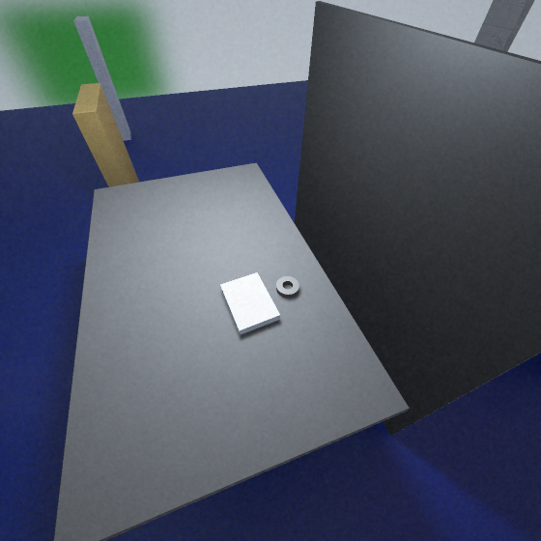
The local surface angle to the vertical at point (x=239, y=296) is 90°.
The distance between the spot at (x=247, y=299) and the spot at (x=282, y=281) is 126 millimetres.
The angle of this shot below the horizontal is 49°.
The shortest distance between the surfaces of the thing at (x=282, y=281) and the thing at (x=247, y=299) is 33 millimetres.
